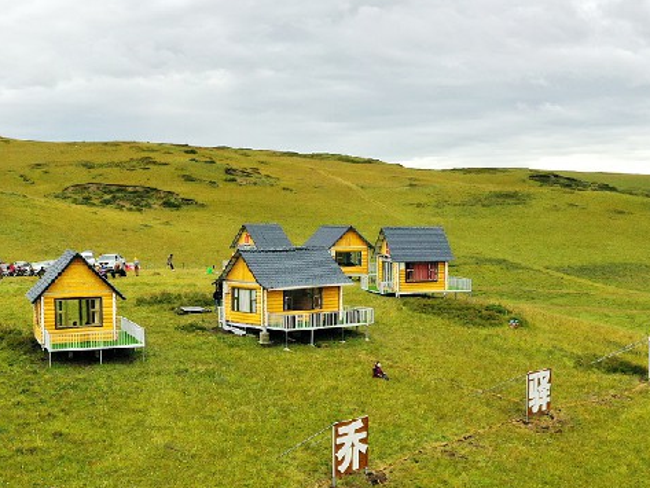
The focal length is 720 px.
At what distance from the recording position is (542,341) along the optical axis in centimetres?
4885

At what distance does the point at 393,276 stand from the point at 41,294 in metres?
32.2

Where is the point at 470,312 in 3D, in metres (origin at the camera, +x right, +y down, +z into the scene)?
(10.62, 5.23, 55.84)

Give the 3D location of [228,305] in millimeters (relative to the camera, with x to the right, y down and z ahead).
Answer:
(-6311, 4049, 46477)

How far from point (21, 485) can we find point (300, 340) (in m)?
23.5

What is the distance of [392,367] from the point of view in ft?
132

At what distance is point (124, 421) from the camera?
3004 centimetres

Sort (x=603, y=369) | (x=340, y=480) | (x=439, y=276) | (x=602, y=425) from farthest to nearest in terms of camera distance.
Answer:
(x=439, y=276) > (x=603, y=369) > (x=602, y=425) > (x=340, y=480)

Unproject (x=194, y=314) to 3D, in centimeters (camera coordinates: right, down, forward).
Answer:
(-946, 508, 5121)

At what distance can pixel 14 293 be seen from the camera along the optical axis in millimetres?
53557

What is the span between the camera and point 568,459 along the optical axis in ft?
97.6

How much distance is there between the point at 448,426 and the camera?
106ft

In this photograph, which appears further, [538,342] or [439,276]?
[439,276]

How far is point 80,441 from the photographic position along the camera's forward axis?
2769 centimetres

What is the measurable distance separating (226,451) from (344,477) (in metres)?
4.82

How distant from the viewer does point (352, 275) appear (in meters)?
68.5

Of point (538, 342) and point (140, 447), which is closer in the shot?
point (140, 447)

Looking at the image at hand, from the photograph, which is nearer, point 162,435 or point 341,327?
point 162,435

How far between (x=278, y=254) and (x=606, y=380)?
2012 centimetres

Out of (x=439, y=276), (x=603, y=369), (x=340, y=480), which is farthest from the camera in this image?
(x=439, y=276)

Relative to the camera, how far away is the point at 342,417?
31983 mm

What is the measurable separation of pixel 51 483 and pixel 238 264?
76.4 feet

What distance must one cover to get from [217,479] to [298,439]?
5051 millimetres
